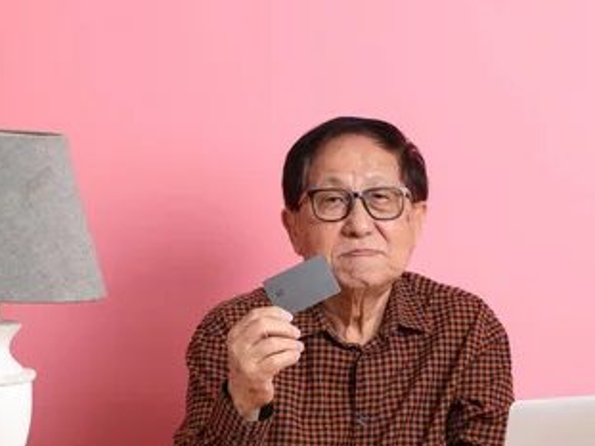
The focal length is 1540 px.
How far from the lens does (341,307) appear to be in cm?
251

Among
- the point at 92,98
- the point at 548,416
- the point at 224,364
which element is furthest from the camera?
the point at 92,98

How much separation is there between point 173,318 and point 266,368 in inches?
35.2

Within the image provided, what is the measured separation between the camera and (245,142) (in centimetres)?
289

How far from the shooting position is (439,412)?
2448 millimetres

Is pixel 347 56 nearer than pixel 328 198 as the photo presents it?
No

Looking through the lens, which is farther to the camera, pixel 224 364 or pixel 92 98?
pixel 92 98

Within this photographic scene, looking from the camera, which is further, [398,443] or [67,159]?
[398,443]

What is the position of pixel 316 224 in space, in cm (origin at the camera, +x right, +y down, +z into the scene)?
(3, 0, 244)

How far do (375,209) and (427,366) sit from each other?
27cm

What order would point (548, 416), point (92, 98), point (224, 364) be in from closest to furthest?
point (548, 416), point (224, 364), point (92, 98)

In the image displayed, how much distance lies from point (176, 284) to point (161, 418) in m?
0.26

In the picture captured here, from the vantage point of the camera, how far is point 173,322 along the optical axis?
291 cm

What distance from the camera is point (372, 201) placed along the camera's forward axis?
2.46 metres

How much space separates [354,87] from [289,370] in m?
0.66

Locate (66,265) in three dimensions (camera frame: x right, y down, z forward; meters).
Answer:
(-0.29, 0.05, 1.95)

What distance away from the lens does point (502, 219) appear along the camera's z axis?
293 cm

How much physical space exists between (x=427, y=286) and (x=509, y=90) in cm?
52

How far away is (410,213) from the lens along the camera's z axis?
8.17ft

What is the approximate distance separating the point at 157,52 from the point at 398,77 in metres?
0.45

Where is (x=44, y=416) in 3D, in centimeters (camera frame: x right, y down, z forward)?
(-47, 36, 290)

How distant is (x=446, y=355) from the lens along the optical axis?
2477 mm

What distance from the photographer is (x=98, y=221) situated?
287 centimetres
